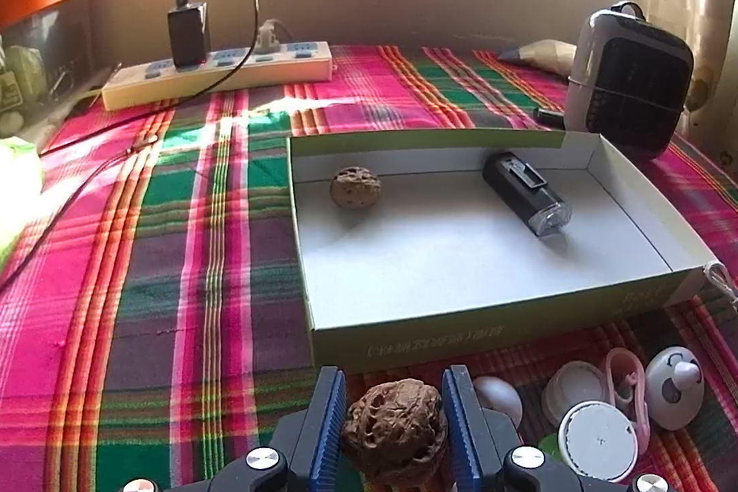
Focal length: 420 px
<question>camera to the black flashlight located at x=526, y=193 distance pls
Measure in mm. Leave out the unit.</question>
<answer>249</answer>
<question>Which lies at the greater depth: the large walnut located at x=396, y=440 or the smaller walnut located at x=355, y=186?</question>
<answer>smaller walnut</answer>
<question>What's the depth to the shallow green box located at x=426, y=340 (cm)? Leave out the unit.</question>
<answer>16.8</answer>
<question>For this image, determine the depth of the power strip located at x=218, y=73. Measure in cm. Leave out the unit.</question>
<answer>36.2</answer>
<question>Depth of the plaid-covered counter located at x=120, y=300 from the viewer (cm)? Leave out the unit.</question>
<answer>18.9</answer>
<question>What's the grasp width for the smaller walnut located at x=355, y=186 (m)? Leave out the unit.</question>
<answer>0.029</answer>
